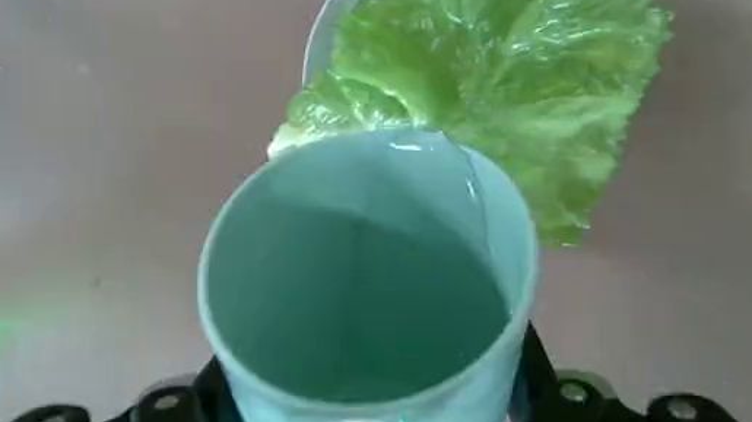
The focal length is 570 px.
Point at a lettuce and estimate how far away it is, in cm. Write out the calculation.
Position in the image: (511, 40)
Edge pixels: (354, 9), (627, 127)
Size in the image = sqrt((627 - 354)**2 + (127 - 9)**2) = 297 px
Physical size ~ 10.9 cm
Distance = focal length * physical size / size in the image = 570 * 10.9 / 297 = 20.9 cm
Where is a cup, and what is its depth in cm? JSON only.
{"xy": [368, 266], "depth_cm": 15.6}
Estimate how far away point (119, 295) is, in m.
0.44
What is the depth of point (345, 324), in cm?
16.2
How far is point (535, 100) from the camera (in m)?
0.19
